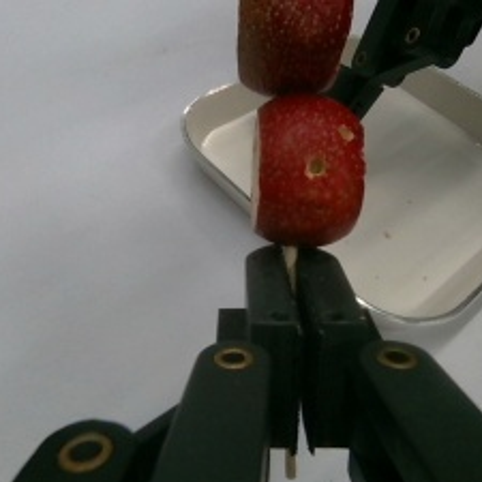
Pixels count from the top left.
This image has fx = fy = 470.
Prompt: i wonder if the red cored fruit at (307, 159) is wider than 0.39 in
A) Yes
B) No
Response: A

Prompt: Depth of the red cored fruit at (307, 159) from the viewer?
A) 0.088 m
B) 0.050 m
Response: A

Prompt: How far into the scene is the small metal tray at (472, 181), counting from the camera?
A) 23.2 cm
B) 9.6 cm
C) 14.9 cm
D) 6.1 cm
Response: A

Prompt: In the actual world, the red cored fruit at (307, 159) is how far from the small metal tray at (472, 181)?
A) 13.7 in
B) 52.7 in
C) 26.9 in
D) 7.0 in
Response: D

